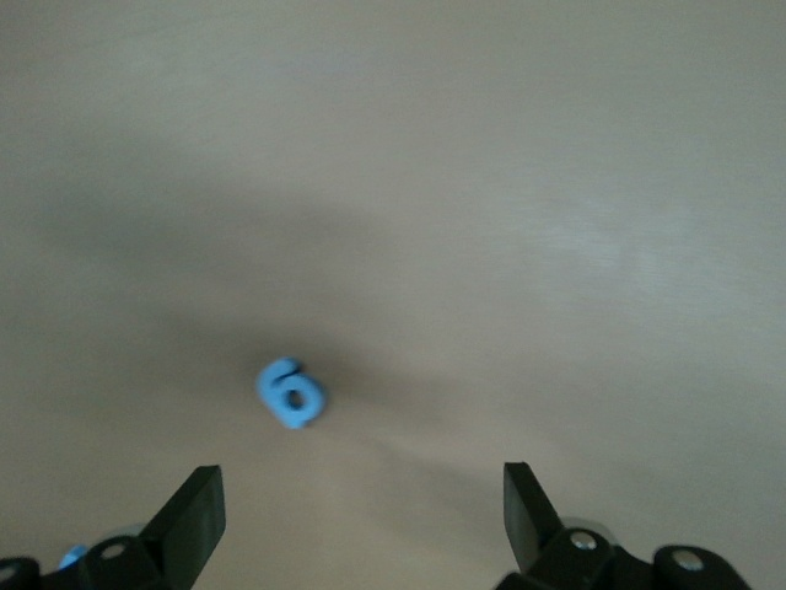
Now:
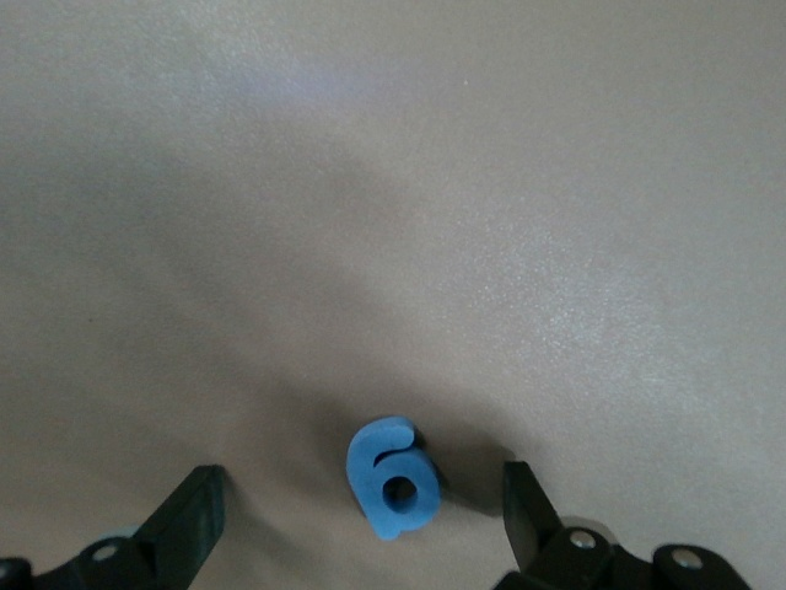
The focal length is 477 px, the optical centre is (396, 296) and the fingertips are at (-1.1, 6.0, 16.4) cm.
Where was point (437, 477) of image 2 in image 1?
[318, 387]
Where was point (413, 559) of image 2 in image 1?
[315, 439]
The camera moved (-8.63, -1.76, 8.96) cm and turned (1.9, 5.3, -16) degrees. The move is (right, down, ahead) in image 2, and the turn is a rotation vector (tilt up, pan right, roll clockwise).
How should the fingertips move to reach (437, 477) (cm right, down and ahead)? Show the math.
Same point in image 1: (318, 387)
Lens distortion: small
With the camera's turn undone = (318, 387) rotated by (-1.9, -5.3, 16) degrees = (247, 373)
Disparity in x = 247 - 437 = -190 px
Pixels from centre = 247 - 396 = -149 px
Depth = (focal length * move right - pixels from centre * move ahead) / disparity = (477 * (-8.63) - (-149) * 8.96) / (-190) = (-4116.51 - (-1335.04)) / (-190) = -2781.47 / (-190) = 14.6 cm
Right of the camera = (x - centre x) * depth / focal length = (437 - 396) * 14.6 / 477 = 1.3 cm
Down from the camera = (y - centre y) * depth / focal length = (477 - 296) * 14.6 / 477 = 5.5 cm
Offset = (right, down, depth) - fingertips = (1.3, 5.5, 14.6) - (-1.1, 6.0, 16.4) = (2.4, -0.5, -1.8) cm
If I closed now, would that point be between the fingertips? maybe
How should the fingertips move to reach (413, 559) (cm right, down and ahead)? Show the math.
Same point in image 1: (315, 439)
Lens distortion: small
With the camera's turn undone = (315, 439) rotated by (-1.9, -5.3, 16) degrees = (228, 425)
Disparity in x = 228 - 413 = -185 px
Pixels from centre = 228 - 396 = -168 px
Depth = (focal length * move right - pixels from centre * move ahead) / disparity = (477 * (-8.63) - (-168) * 8.96) / (-185) = (-4116.51 - (-1505.28)) / (-185) = -2611.23 / (-185) = 14.1 cm
Right of the camera = (x - centre x) * depth / focal length = (413 - 396) * 14.1 / 477 = 0.5 cm
Down from the camera = (y - centre y) * depth / focal length = (559 - 296) * 14.1 / 477 = 7.8 cm
Offset = (right, down, depth) - fingertips = (0.5, 7.8, 14.1) - (-1.1, 6.0, 16.4) = (1.6, 1.8, -2.3) cm
If I closed now, would that point be between the fingertips? maybe
